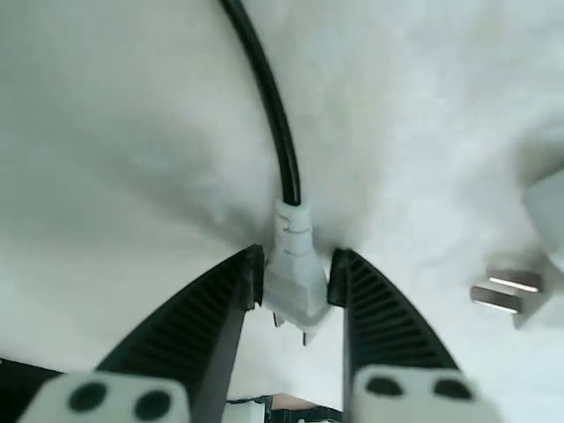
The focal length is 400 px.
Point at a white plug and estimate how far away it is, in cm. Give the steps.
Location: (294, 294)
Endpoints: (264, 275), (323, 268)
Apparent span = √((323 - 264)² + (275 - 268)²) = 59 px
Actual span ≈ 1.8 cm
Depth = focal length · actual span / apparent span = 400 · 1.8 / 59 = 12.2 cm
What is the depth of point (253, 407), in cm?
22.1
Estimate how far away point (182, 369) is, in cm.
8.2
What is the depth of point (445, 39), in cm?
7.0
